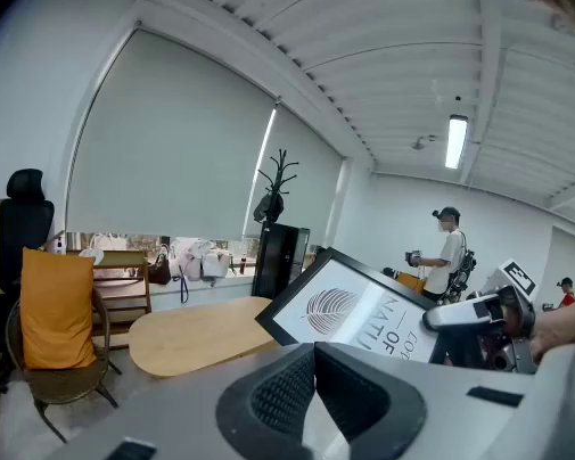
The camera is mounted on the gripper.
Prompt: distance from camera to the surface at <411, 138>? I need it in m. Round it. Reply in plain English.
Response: The distance from the camera to the surface at <411, 138> is 2.22 metres.

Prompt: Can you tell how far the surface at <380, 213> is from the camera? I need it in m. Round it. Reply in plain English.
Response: Measured from the camera, the surface at <380, 213> is 3.45 metres away.

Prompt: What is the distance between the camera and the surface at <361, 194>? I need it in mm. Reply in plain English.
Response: The distance from the camera to the surface at <361, 194> is 3514 millimetres.

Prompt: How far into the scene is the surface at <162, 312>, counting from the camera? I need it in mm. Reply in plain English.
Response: The distance between the lens and the surface at <162, 312> is 840 millimetres.

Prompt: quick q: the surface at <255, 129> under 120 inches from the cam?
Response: yes

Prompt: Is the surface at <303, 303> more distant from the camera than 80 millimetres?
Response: yes

